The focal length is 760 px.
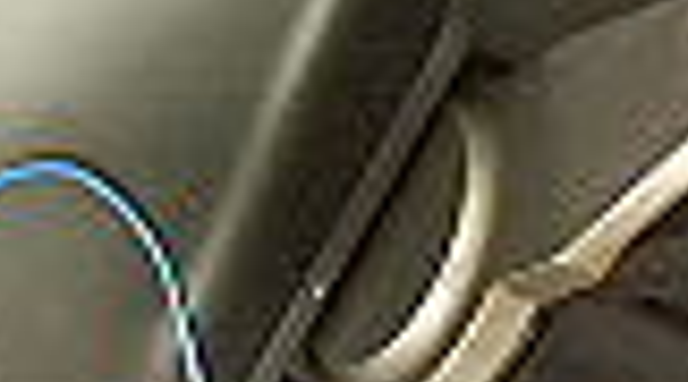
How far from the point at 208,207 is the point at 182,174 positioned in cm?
1.7

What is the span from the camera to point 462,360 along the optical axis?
0.228 m

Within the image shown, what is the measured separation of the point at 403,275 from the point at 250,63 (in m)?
0.097

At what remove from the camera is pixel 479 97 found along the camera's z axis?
26.2 cm

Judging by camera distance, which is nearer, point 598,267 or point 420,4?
point 598,267

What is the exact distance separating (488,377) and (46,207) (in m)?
0.160

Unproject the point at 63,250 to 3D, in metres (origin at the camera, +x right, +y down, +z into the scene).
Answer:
(-0.103, 0.022, 0.269)

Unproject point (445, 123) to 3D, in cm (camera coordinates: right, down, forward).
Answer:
(3.3, -2.3, 26.1)

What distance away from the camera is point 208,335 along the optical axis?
0.290 m

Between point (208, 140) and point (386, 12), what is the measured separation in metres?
0.080

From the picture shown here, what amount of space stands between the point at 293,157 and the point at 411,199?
0.050 m

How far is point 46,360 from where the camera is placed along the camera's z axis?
0.275 m

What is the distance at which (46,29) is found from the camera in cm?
25.3

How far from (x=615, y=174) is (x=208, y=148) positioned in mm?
143

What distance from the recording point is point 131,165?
0.899 ft

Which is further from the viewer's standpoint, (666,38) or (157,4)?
(157,4)

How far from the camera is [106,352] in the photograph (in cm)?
28.3

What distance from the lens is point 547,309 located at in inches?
9.07

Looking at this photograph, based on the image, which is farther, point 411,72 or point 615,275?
point 411,72

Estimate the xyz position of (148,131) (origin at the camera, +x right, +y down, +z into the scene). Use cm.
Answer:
(-7.2, -2.2, 27.4)

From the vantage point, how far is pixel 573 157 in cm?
21.9
